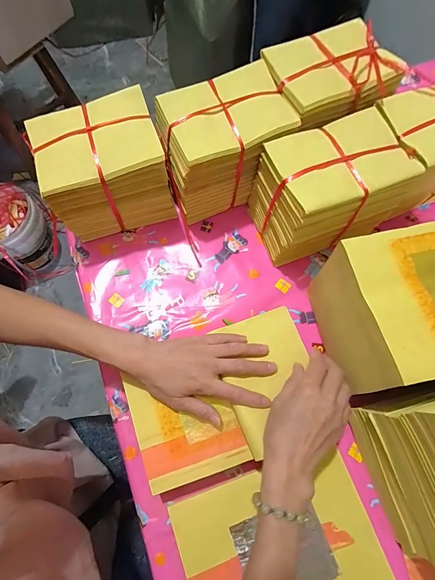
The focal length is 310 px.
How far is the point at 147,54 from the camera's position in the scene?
1.653 meters

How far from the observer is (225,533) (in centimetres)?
36.6

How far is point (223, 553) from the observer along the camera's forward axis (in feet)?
1.170

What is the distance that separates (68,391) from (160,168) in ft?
3.320

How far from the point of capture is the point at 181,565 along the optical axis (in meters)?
0.356

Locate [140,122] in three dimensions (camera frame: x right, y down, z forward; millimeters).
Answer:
(-103, -217, 413)

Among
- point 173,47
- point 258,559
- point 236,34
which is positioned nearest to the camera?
point 258,559

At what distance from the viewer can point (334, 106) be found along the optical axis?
446mm

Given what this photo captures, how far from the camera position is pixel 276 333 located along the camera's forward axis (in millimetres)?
408

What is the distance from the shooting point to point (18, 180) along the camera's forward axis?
1.412 m

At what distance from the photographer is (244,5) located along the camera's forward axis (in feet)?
3.199

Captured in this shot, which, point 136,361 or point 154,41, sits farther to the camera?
point 154,41

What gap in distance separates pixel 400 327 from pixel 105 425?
0.511 m

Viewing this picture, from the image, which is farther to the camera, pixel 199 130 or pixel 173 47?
pixel 173 47

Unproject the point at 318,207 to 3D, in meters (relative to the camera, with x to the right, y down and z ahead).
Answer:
(0.117, -0.095, 0.388)

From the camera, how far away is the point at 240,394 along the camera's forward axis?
0.367m

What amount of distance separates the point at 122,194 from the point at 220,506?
0.427 m

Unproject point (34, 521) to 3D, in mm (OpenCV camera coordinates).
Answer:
(-162, 205, 253)

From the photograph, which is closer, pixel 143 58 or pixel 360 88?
pixel 360 88

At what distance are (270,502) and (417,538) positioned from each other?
0.676 feet

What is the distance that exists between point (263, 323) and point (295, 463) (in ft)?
0.555

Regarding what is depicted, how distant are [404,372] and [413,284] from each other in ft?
0.306

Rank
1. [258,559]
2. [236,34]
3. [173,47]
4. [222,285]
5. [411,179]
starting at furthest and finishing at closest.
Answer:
[173,47]
[236,34]
[222,285]
[411,179]
[258,559]
